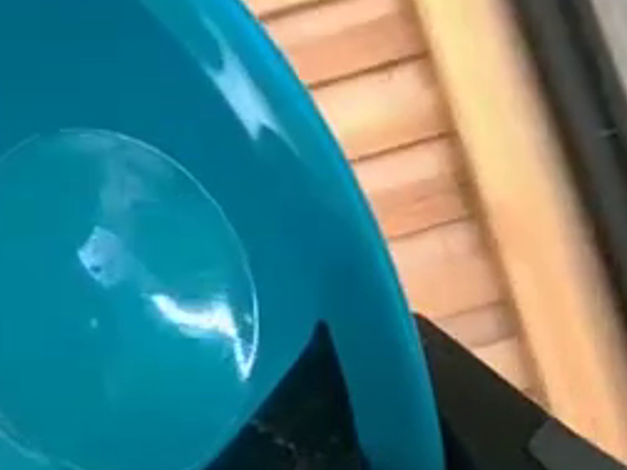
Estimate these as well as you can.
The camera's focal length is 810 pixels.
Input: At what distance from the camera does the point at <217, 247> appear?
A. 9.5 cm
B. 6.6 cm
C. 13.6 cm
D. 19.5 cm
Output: C
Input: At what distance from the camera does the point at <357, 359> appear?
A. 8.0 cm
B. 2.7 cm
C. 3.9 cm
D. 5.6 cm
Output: A
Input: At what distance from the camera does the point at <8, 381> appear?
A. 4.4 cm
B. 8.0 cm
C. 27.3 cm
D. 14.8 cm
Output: D
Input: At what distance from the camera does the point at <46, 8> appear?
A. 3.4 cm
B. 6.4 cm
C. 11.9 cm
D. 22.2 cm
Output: C
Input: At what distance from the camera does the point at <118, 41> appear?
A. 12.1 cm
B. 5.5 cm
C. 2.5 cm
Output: A
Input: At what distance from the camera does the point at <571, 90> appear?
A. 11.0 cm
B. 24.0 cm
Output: B
